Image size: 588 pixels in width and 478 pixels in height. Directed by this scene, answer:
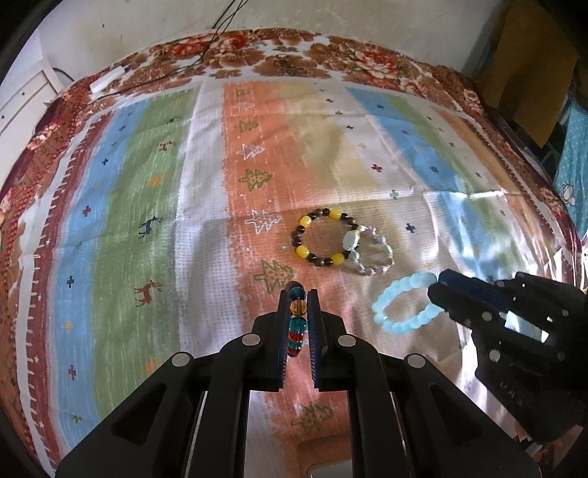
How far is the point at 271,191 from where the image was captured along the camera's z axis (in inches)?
11.35

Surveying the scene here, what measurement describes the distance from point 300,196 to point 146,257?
207 mm

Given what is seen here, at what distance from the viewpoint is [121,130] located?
32.2 cm

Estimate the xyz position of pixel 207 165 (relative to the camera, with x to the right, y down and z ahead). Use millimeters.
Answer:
(-132, -112, 297)

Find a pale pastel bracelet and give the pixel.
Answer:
(371, 250)

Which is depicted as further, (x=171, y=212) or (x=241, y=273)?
(x=171, y=212)

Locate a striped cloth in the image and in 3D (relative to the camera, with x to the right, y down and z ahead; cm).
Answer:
(147, 221), at (-18.9, -2.7, 23.8)

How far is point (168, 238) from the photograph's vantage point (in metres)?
0.23

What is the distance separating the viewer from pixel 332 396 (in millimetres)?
179

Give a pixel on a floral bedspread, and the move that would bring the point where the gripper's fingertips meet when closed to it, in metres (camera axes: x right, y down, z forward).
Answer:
(279, 59), offset (-0.057, -0.612, 0.407)

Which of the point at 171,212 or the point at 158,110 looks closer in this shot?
the point at 171,212

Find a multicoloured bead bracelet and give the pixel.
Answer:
(297, 320)

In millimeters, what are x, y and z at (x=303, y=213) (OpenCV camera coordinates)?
(7, -37, 278)

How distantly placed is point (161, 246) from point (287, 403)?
21.3 cm

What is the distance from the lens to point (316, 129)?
369 mm

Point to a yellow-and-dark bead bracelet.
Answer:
(323, 237)

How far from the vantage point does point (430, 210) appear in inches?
12.13

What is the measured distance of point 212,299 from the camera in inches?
8.23

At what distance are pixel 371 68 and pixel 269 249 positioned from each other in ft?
2.62

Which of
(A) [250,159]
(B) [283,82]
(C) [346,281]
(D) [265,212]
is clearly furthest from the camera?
(B) [283,82]

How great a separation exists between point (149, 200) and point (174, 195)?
0.04m

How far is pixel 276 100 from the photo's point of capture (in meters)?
0.41
